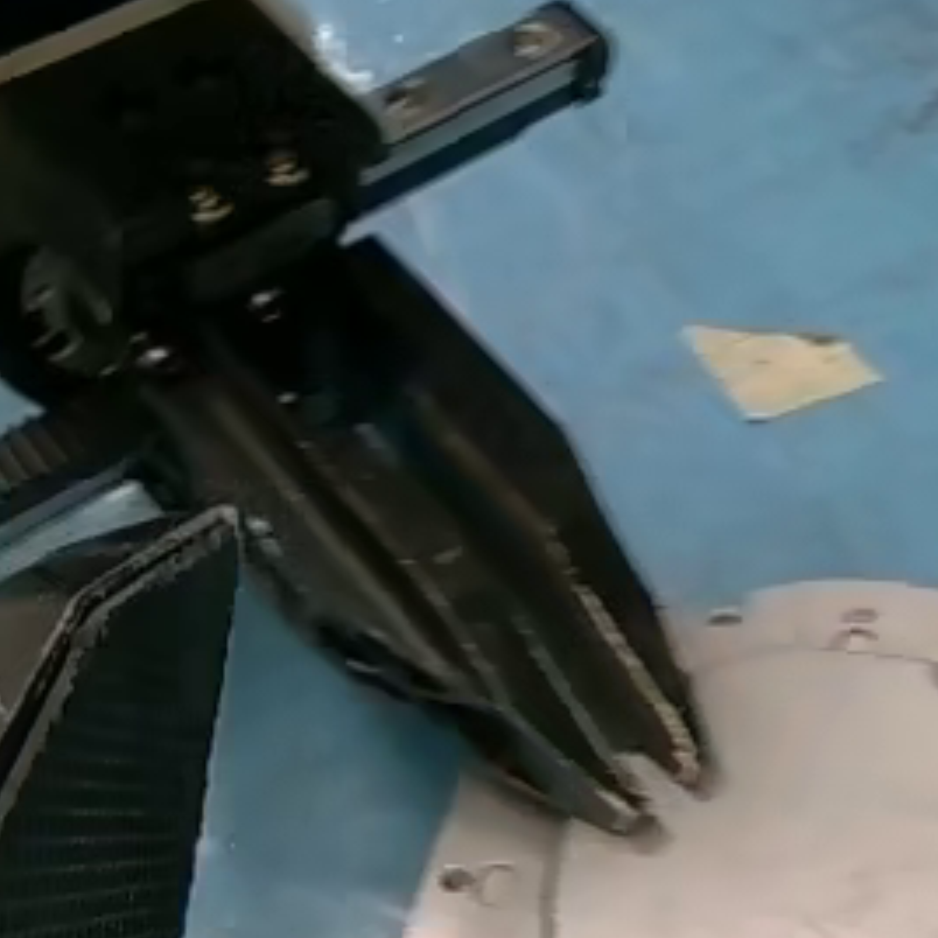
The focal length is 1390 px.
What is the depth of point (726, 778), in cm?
15.0
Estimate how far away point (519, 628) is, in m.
0.15
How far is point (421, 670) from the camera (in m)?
0.15
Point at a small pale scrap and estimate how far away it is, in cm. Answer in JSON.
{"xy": [775, 372], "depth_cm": 25.7}
